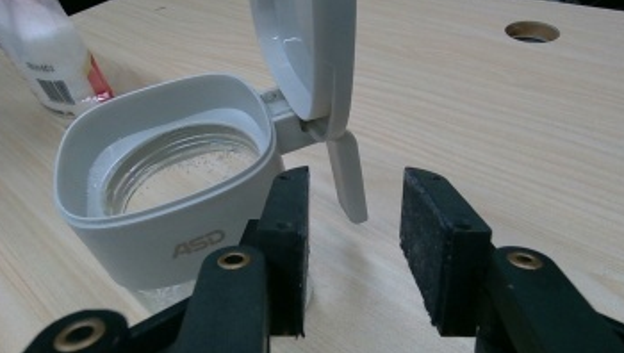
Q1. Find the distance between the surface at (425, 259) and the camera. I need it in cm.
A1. 8.7

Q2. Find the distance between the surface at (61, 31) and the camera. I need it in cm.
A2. 27.0

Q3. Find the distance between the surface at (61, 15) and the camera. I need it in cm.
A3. 27.2

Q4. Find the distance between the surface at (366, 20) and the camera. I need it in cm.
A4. 43.1

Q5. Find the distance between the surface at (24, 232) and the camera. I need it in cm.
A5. 25.7

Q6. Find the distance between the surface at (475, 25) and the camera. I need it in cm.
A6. 39.7

